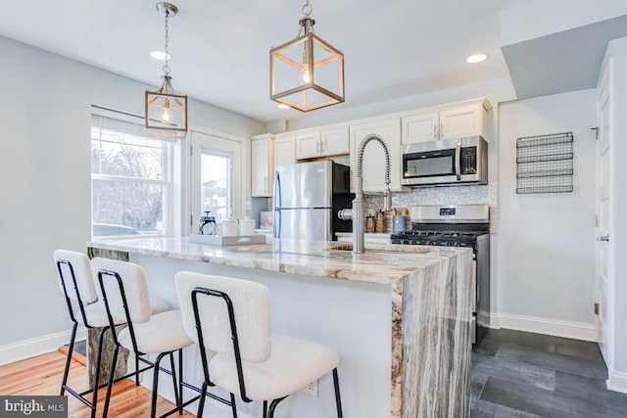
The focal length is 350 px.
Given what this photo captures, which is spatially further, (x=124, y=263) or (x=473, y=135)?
(x=473, y=135)

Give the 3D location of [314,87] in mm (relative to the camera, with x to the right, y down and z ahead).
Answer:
(6, -529, 1529)

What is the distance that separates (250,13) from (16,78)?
196 cm

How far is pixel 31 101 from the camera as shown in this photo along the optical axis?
281 cm

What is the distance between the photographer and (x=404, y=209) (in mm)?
3975

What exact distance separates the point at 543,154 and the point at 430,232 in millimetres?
1259

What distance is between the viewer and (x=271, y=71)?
1703 millimetres

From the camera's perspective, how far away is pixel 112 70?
329cm

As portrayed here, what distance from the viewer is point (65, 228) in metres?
3.01

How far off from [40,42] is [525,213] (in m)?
4.46

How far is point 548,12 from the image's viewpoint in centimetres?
218

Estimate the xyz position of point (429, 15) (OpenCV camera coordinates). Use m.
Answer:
(0.78, -1.31, 2.37)

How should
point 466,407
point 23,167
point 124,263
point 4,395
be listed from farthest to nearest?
point 23,167, point 4,395, point 466,407, point 124,263

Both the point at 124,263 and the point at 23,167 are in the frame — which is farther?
the point at 23,167

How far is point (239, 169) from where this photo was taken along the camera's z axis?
4656mm

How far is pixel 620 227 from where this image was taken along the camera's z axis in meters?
2.20

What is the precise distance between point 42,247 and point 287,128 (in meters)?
3.18

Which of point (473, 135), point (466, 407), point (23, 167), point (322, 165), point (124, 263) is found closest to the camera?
point (124, 263)

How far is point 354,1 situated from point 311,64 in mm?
983

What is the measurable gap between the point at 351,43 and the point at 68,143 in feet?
8.32

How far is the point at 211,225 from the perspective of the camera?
2299mm

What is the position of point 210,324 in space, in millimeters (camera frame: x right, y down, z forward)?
(-320, 358, 1089)
